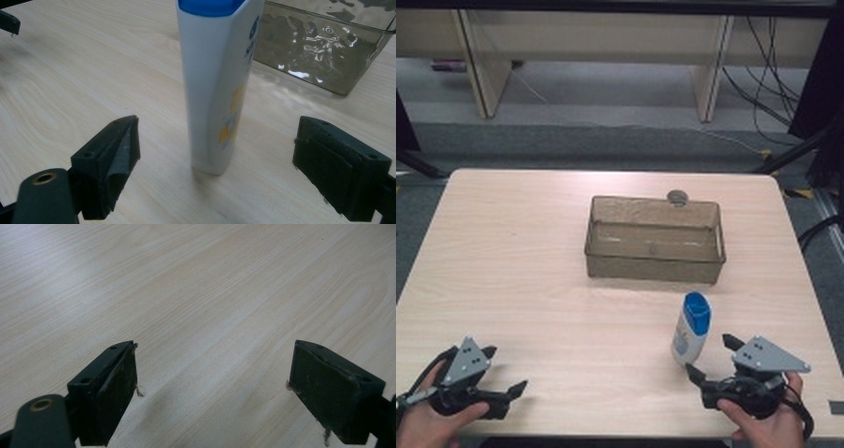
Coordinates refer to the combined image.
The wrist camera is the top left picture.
Give me the depth of the point at (125, 210).
A) 7.4 cm B) 10.6 cm C) 15.2 cm D) 21.6 cm
C
How far away does the point at (374, 69) sit from the point where this was shot?
A) 26.1 cm B) 40.4 cm
A
Give me the depth of the point at (35, 42).
A) 8.1 cm B) 16.2 cm C) 32.1 cm
C
From where this photo was taken, how far away is the point at (140, 174)?
A) 17.1 cm B) 2.1 cm C) 4.2 cm D) 8.5 cm
A
What's the straight distance from the point at (125, 210) over to the point at (374, 69)?
A) 17.2 cm B) 33.0 cm
B
